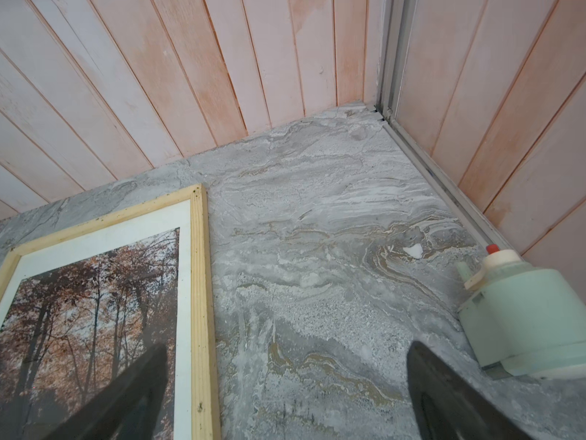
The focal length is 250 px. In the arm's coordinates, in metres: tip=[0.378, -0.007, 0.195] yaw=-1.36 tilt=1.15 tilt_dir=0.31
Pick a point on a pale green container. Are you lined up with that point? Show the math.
Pale green container: pixel (529, 316)
Going straight down, the gripper lands at: (323, 396)
Gap right in the picture ≈ 0.154 m
Gap up in the picture ≈ 0.035 m
Picture right, in the arm's axes = (cos(yaw), sin(yaw)) = (cos(-1.36), sin(-1.36)) = (0.209, -0.978)
Picture up, in the arm's axes = (-sin(yaw), cos(yaw)) = (0.978, 0.209)
Move = gap right · picture right + gap up · picture up = 0.154 · (0.209, -0.978) + 0.035 · (0.978, 0.209) = (0.066, -0.143) m
New position = tip + move = (0.378, -0.007) + (0.066, -0.143) = (0.444, -0.150) m
Distance to move = √(0.066² + (-0.143)²) = 0.157 m
Lined up (within 0.02 m)? 0.157 ≥ 0.02, so no
